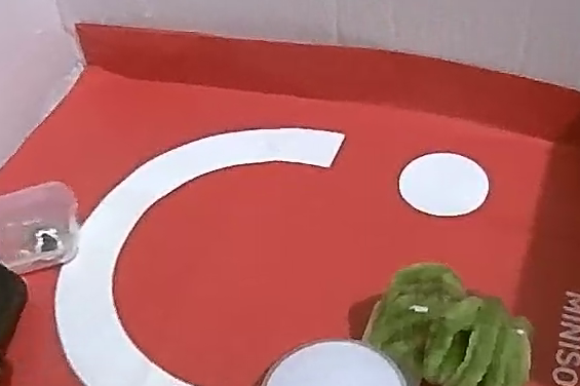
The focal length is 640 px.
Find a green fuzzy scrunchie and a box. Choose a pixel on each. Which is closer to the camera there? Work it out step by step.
Green fuzzy scrunchie: pixel (455, 339), depth ≈ 15.0 cm
Box: pixel (226, 42), depth ≈ 25.3 cm
Depths: 15.0 < 25.3
Closer to the camera: green fuzzy scrunchie
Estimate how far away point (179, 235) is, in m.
0.220
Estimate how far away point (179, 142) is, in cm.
25.4
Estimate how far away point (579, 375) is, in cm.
16.2
